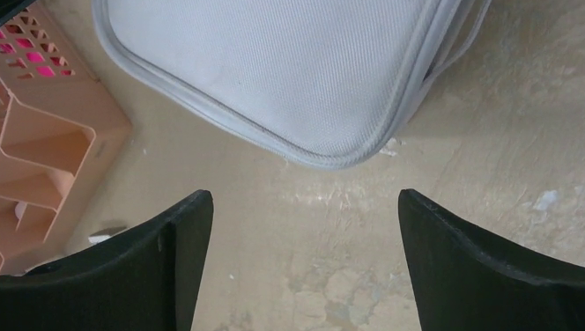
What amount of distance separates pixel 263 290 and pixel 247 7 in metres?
0.281

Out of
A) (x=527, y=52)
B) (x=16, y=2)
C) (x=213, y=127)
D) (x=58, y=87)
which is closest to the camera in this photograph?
(x=527, y=52)

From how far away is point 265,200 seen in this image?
13.76 inches

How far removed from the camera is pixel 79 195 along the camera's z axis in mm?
480

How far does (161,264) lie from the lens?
3.94 inches

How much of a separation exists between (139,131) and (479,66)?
0.340m

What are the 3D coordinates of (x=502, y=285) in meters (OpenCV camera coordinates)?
(0.039, 0.022, 0.069)

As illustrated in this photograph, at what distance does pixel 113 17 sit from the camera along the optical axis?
0.256 meters

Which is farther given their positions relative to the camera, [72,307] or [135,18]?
[135,18]

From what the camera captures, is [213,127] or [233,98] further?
[213,127]

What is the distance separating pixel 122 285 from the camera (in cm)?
7.9

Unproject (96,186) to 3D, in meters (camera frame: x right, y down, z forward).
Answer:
(-0.245, 0.026, 0.488)

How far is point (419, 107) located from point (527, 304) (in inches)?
8.10

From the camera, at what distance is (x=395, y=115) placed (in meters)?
0.168

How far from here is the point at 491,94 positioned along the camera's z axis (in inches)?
8.93

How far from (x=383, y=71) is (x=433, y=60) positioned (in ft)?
0.076

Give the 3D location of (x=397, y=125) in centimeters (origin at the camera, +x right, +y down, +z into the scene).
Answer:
(4.8, -1.8, 17.4)

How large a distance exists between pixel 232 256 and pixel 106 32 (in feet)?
0.779

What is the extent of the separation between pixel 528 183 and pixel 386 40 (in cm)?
14.2

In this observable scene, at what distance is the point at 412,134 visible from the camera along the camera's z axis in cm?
26.0

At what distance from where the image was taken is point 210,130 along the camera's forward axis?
36.3cm

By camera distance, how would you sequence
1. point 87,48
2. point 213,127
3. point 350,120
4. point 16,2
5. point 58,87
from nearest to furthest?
point 350,120 < point 16,2 < point 213,127 < point 58,87 < point 87,48

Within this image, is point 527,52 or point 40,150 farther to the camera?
point 40,150
